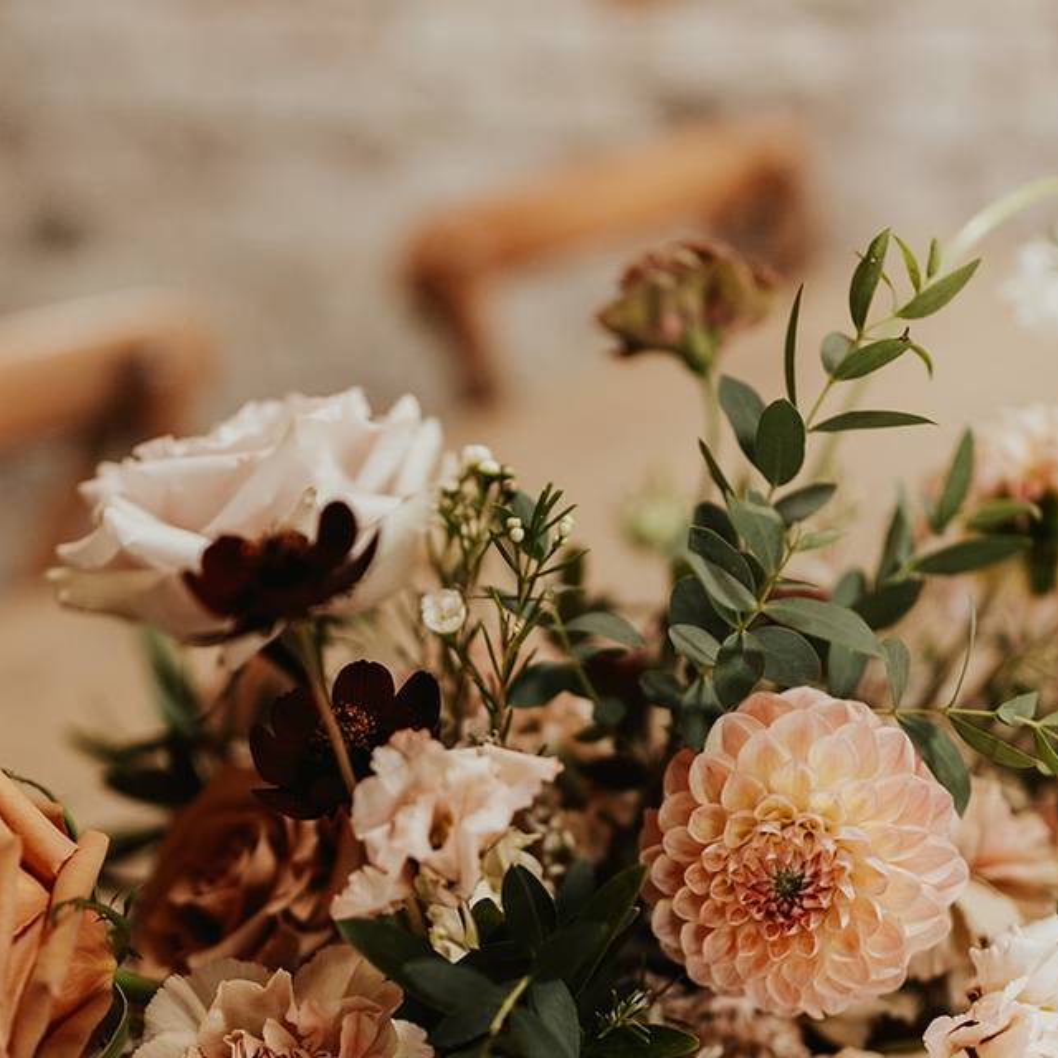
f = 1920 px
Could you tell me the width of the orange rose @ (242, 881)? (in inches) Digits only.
2.6

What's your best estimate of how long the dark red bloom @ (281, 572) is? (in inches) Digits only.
1.7

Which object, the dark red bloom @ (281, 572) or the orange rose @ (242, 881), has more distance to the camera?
orange rose

